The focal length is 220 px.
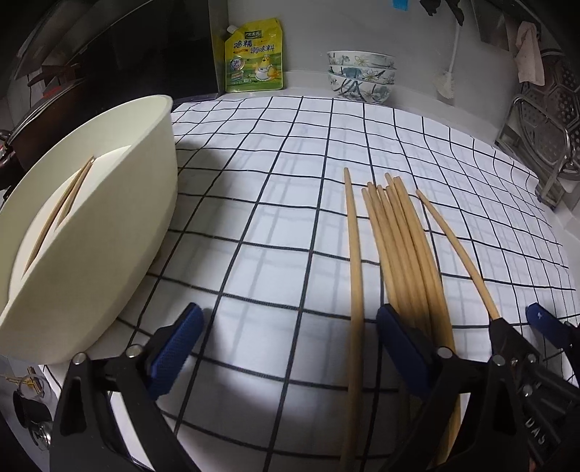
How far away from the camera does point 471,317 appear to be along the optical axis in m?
0.109

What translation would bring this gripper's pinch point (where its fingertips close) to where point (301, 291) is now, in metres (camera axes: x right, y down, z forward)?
(0.007, -0.008, -0.005)

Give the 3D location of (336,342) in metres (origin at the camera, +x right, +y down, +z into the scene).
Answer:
(0.024, 0.052, 0.107)

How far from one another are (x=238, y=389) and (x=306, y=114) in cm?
31.4

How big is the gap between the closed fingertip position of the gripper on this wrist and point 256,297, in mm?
21

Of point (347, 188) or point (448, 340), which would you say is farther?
point (347, 188)

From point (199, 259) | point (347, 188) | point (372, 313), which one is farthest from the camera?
point (347, 188)

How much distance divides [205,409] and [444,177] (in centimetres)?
29.8

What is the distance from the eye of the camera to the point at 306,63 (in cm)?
35.6

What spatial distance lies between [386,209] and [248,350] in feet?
0.462

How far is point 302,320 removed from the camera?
0.115 m

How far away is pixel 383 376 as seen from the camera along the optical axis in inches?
3.70

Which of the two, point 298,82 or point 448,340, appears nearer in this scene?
point 448,340

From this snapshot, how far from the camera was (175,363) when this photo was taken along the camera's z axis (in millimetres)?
72

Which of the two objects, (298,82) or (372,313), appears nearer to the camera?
(372,313)

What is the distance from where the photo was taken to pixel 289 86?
395 millimetres

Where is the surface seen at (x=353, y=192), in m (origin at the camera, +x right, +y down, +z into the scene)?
(0.054, -0.043, 0.178)

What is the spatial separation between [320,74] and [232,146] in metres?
0.311

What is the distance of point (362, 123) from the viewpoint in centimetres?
26.2

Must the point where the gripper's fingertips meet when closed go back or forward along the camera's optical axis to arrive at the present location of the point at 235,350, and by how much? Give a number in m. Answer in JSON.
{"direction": "back", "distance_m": 0.026}

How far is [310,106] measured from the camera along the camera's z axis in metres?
0.282

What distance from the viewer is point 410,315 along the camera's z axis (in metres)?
0.112

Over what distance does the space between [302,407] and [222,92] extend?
1.727ft

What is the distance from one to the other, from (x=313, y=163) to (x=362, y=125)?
0.416ft

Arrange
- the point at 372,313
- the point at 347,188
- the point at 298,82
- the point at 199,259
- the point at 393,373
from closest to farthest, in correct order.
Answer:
the point at 393,373 < the point at 372,313 < the point at 199,259 < the point at 347,188 < the point at 298,82

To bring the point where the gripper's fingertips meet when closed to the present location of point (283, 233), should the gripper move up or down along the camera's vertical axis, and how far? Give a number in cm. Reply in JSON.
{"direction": "up", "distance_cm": 4.2}

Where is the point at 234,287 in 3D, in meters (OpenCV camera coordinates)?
(-0.033, 0.026, 0.127)
